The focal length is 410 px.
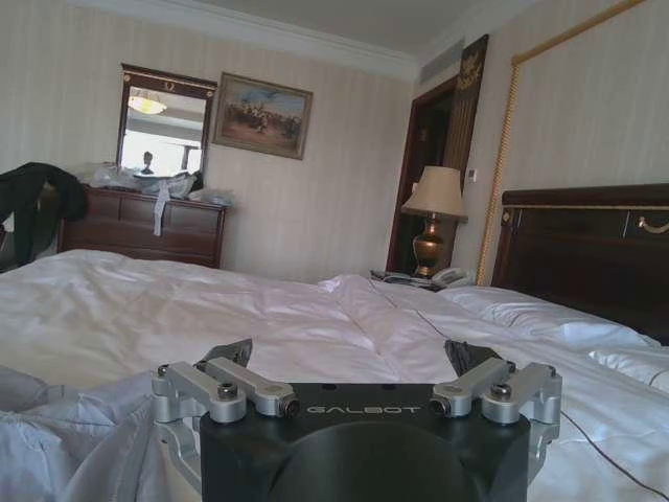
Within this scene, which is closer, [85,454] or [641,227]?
[85,454]

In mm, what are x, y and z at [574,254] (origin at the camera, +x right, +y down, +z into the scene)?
(1063, 2, 1761)

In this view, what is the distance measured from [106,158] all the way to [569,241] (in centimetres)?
342.8

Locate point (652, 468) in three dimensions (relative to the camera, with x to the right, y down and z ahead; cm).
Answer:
(41.7, 27.6, 52.4)

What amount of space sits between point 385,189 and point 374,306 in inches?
111.46

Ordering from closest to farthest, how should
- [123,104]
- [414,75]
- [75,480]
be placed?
1. [75,480]
2. [123,104]
3. [414,75]

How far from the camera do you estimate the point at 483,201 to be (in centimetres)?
255.9

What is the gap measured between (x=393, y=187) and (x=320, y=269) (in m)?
1.060

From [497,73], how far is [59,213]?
3.123 meters

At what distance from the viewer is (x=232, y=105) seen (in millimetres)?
3558

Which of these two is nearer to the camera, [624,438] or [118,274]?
[624,438]

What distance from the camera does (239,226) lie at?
3717mm

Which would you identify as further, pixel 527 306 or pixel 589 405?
pixel 527 306

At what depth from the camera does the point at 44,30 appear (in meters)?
3.214

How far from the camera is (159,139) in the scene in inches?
135.23

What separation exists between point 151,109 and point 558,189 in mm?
3098

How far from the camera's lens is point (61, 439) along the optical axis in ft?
1.406

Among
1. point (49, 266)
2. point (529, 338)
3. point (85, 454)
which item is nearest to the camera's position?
point (85, 454)

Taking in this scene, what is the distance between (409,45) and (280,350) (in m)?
3.555

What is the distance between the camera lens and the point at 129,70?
3.290m

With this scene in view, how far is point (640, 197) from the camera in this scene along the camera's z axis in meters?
1.485

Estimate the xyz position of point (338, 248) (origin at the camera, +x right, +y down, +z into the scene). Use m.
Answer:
(0.086, -0.055, 3.933)

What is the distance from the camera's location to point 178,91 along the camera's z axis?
3423 mm
